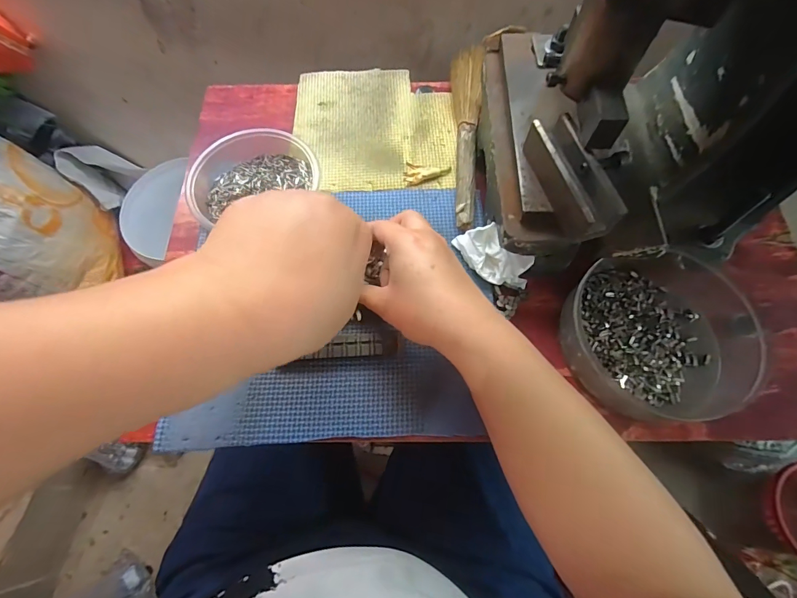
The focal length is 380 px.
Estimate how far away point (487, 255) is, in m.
0.319
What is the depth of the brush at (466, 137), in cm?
39.5
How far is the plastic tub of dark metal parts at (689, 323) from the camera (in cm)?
30.6
